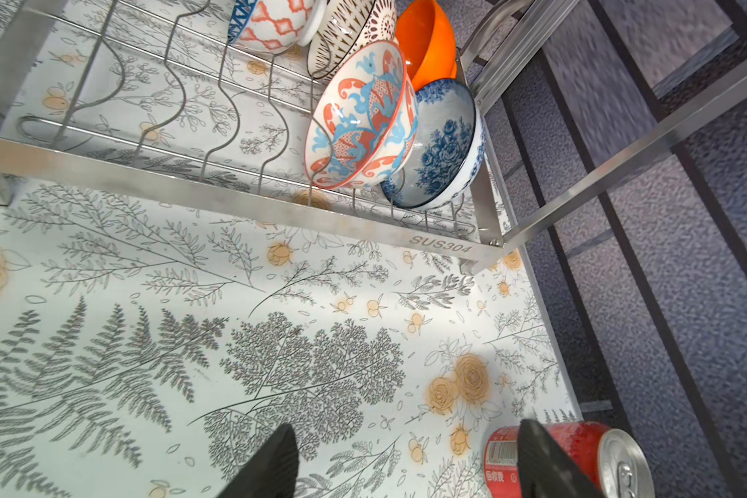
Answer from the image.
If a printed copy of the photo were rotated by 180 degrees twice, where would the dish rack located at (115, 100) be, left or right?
Left
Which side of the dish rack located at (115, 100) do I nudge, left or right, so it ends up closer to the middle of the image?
Left
